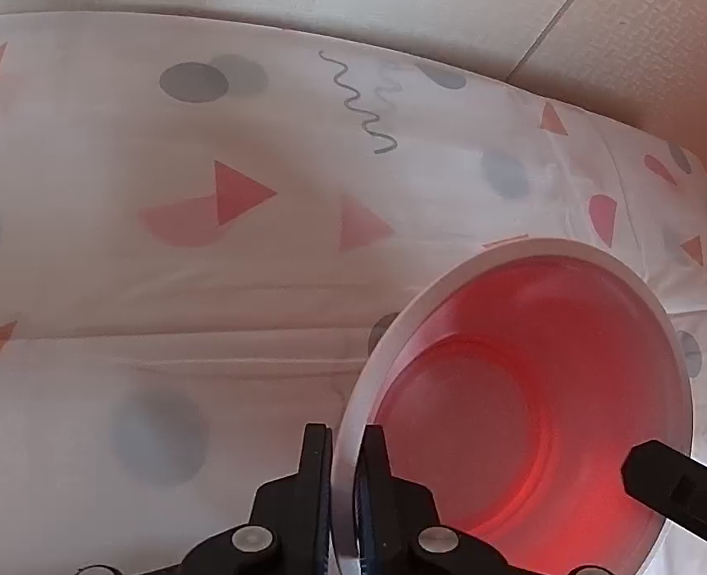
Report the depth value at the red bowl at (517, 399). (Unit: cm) Depth: 16.2 centimeters.
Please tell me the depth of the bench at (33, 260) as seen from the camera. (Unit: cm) The bench at (33, 260) sits about 14.6 centimeters away.
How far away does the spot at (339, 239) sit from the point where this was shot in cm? Estimated at 19.2 centimeters.
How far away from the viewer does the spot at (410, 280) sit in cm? It's about 19.5 centimeters away.
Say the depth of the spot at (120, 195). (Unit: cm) It's 16.8 centimeters away.
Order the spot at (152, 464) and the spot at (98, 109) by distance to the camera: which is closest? The spot at (152, 464) sits closer.
